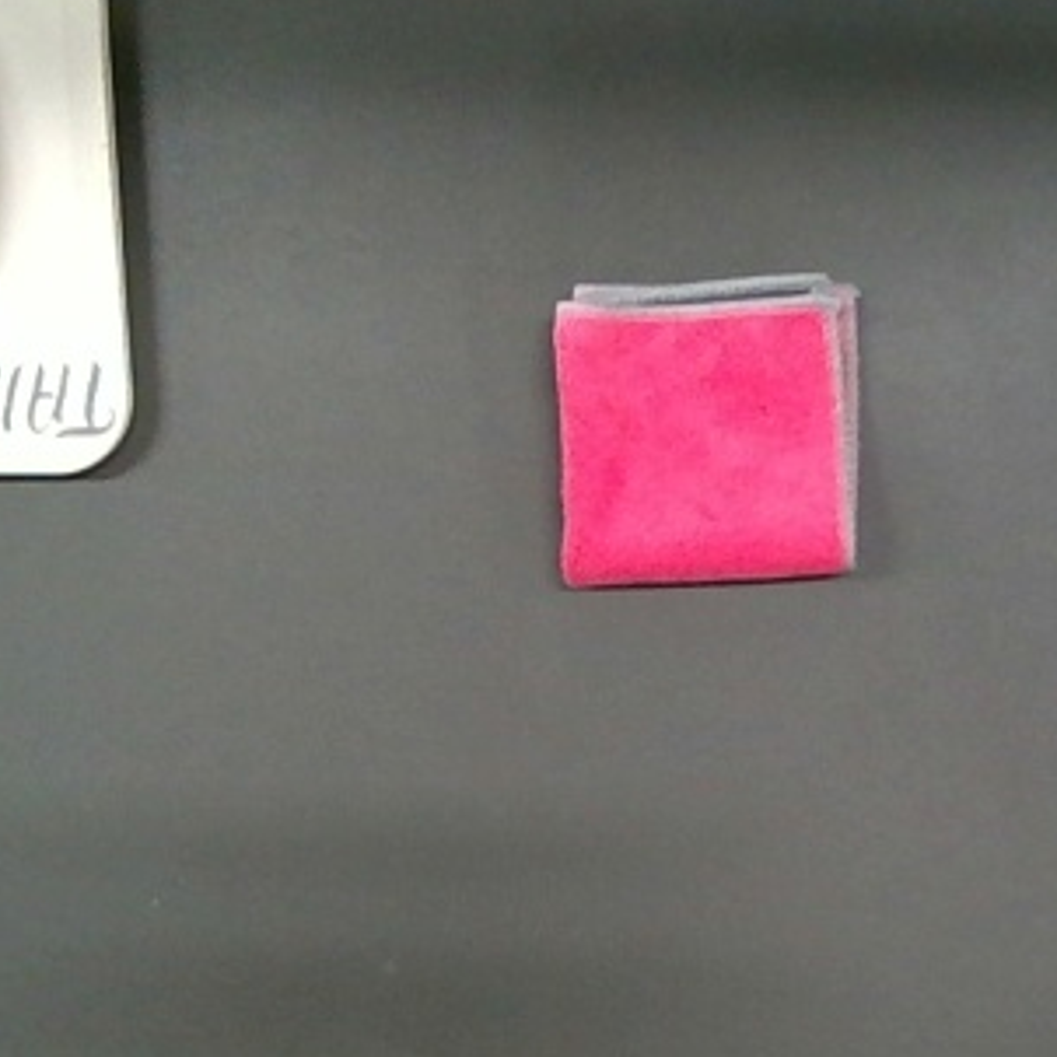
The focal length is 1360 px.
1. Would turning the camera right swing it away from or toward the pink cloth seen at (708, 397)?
toward
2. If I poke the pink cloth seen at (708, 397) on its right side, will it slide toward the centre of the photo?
yes
